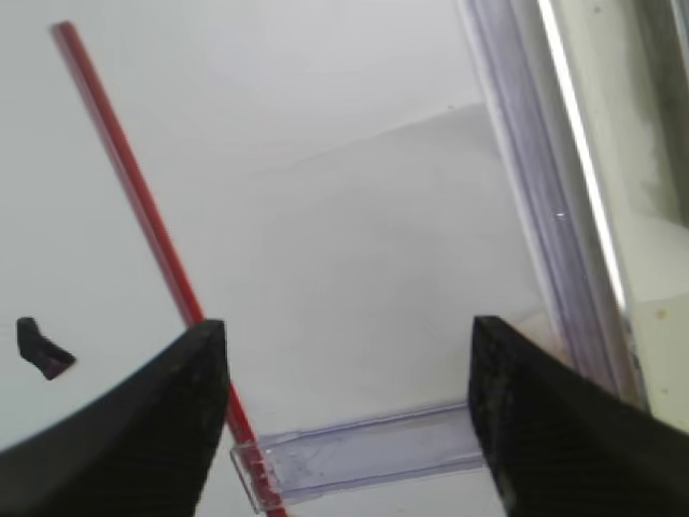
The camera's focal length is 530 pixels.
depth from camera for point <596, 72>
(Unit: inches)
Close to 7.7 inches.
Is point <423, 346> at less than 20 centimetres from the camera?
No
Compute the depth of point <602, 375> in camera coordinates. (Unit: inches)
Roughly 9.1 inches.
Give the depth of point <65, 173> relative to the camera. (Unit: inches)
That's 9.7 inches.
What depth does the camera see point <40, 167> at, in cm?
Estimated at 24.6 centimetres.
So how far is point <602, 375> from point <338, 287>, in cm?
About 12.1 centimetres.
